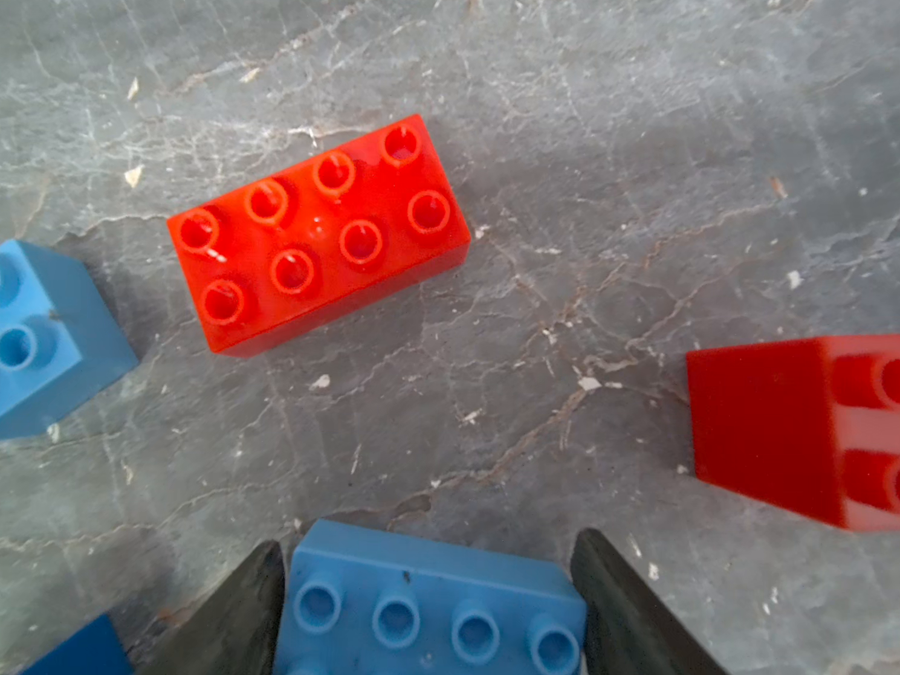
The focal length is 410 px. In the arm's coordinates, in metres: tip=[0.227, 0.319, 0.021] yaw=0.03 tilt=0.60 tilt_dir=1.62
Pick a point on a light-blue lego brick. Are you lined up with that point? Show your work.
Light-blue lego brick: pixel (425, 628)
Spot straight below the gripper: (428, 572)
Gap right in the image ≈ 0.000 m
Gap up in the image ≈ -0.004 m
Image right, in the arm's axes = (cos(yaw), sin(yaw)) = (cos(0.03), sin(0.03)) = (1.000, 0.030)
Image up, in the arm's axes = (-sin(yaw), cos(yaw)) = (-0.030, 1.000)
Move = gap right × image right + gap up × image up = 0.000 × (1.000, 0.030) + (-0.004) × (-0.030, 1.000) = (0.000, -0.004) m
New position = tip + move = (0.227, 0.319) + (0.000, -0.004) = (0.227, 0.315) m
Distance to move = √(0.000² + (-0.004)²) = 0.004 m
Lined up (within 0.02 m)? 0.004 < 0.02, so yes
